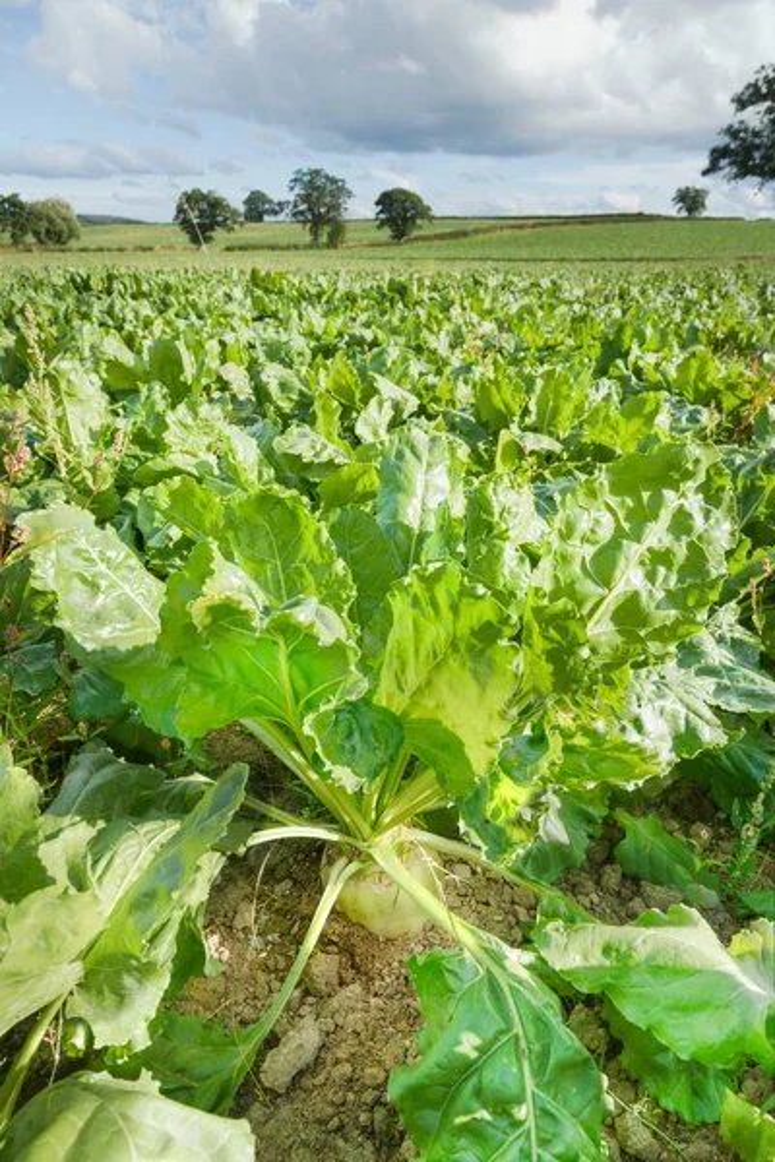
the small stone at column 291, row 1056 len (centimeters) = 7.4
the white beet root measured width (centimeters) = 10.1
